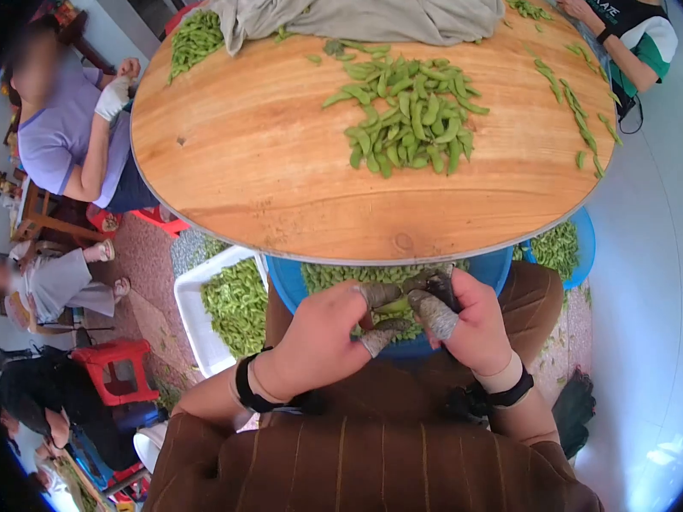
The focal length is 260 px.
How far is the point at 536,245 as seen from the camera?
80.6cm

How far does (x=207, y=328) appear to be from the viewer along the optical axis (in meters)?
0.86

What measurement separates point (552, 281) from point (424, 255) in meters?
0.33

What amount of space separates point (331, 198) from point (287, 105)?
15.9cm

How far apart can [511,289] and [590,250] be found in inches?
34.49

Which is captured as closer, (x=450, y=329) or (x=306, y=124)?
(x=450, y=329)

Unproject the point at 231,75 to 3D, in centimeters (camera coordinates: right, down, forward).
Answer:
(-19.2, -30.1, 33.9)

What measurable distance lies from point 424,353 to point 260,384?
0.21 meters

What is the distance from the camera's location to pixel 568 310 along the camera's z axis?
883 millimetres

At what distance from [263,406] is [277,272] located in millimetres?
244

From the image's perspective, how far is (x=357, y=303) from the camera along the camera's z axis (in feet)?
0.69

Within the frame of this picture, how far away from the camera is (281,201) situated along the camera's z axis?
0.957 ft

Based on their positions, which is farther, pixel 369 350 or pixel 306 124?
pixel 306 124

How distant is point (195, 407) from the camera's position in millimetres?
244

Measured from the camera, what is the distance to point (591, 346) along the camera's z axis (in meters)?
0.83

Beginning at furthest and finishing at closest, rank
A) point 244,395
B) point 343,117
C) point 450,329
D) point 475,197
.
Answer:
point 343,117 > point 475,197 > point 244,395 > point 450,329

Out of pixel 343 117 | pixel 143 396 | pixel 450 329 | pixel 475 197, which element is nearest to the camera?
pixel 450 329

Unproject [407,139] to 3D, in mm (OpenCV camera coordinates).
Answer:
(70, -126, 258)

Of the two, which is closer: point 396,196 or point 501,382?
point 501,382

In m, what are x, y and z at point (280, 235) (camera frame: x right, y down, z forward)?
(-0.067, -0.022, 0.286)

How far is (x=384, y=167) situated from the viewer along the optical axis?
27.6 centimetres

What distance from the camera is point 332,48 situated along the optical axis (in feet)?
1.03

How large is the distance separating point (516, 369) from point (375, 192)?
0.24 meters
